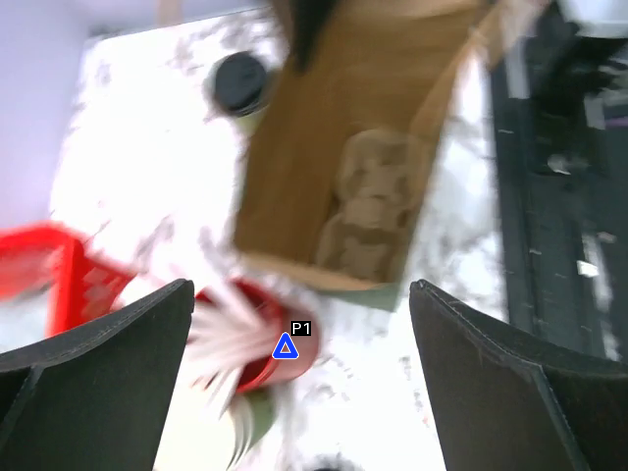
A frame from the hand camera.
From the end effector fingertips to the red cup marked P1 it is 23 cm.
